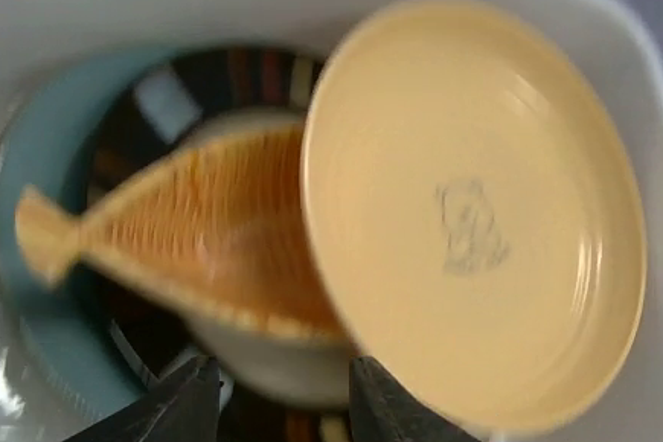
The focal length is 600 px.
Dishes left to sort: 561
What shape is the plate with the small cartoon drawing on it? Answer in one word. Round
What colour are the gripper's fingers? Black or very dark
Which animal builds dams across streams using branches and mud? Beavers build dams using branches and mud.
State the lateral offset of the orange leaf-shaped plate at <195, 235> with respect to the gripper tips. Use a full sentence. The TCP must translate sideways to align with the orange leaf-shaped plate at <195, 235>, by 3.6 centimetres left.
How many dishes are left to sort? There are 561 dishes left to sort.
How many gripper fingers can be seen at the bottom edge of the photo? There are two gripper fingers.
